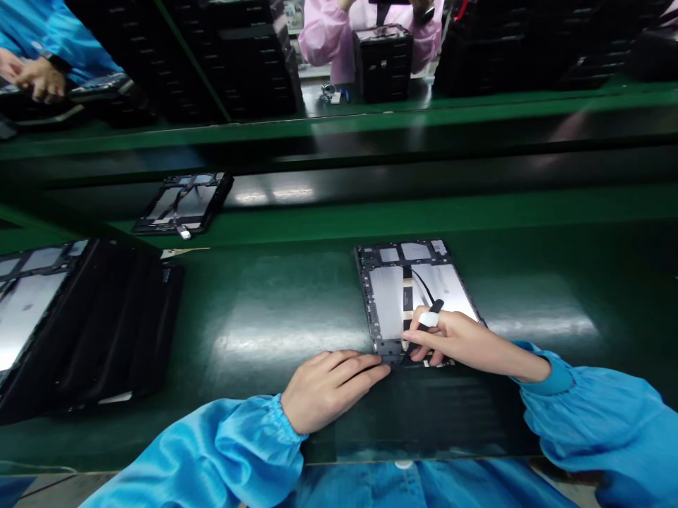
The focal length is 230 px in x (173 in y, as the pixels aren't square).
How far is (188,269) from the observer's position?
42.7 centimetres

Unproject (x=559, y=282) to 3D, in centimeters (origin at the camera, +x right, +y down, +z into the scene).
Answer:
(35.2, 6.0, 34.0)

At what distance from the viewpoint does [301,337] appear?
13.15 inches

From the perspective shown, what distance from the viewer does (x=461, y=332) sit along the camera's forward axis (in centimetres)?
23.3

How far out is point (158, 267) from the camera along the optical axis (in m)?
0.396

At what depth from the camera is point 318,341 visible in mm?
328

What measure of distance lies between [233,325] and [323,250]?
0.712ft

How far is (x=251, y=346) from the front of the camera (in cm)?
33.3

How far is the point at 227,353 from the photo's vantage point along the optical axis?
1.086 ft

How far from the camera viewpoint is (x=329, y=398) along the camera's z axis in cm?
22.7

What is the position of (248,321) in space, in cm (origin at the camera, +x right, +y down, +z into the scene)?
(-14.1, 14.0, 35.8)

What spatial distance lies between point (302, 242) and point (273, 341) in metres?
0.230

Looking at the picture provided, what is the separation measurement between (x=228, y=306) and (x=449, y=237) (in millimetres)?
420

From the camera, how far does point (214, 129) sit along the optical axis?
0.806m

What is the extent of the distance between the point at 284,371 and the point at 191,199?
54.4 centimetres

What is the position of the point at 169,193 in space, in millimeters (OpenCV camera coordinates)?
(-412, -196, 572)
